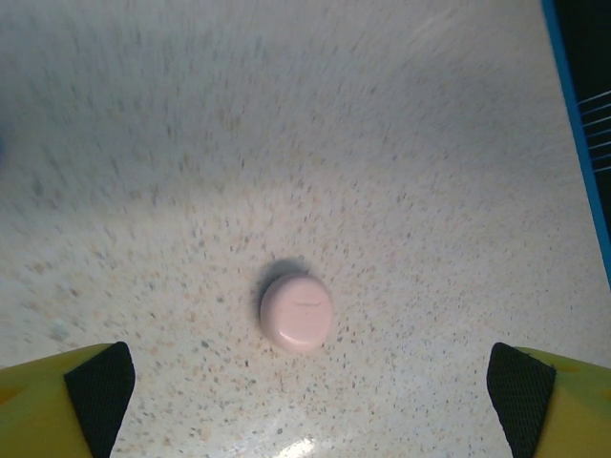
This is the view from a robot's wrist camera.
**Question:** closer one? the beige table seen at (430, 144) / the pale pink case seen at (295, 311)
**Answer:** pale pink case

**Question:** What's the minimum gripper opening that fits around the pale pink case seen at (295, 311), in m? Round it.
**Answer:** 0.05

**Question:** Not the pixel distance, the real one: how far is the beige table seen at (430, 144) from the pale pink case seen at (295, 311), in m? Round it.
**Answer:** 0.22

